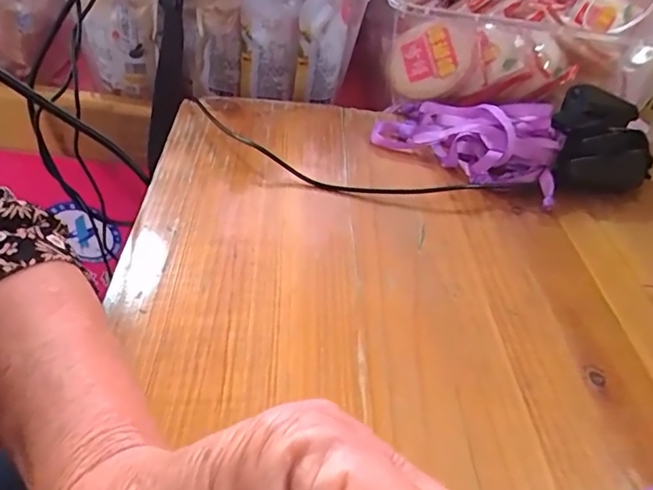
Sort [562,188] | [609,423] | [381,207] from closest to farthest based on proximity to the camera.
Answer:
[609,423]
[381,207]
[562,188]

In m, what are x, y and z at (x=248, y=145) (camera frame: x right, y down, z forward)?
(-0.060, -0.077, 0.397)

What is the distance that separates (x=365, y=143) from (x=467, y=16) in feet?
0.506

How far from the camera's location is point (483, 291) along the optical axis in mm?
322

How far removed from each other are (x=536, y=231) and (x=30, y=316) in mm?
334

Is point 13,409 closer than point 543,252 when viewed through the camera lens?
Yes

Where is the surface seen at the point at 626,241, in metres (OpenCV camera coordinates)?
(0.230, -0.003, 0.394)

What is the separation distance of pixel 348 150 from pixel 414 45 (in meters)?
0.157

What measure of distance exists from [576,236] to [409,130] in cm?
16.6

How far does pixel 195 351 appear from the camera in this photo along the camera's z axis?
263 mm

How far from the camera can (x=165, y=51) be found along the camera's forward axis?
469mm

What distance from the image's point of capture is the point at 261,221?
34.5cm

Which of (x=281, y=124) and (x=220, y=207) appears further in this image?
(x=281, y=124)

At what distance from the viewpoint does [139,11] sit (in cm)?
47.4

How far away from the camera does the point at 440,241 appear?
1.167ft

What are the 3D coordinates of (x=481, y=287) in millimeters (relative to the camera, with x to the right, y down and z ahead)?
(97, 26, 322)

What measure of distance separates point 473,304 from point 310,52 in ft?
1.045

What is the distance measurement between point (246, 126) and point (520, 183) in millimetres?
235

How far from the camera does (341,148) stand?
0.431 metres

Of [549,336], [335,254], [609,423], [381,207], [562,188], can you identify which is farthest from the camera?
[562,188]

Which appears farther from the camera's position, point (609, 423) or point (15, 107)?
point (15, 107)

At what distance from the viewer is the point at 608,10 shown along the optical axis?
63.3 cm

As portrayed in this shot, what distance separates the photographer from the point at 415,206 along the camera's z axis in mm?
388
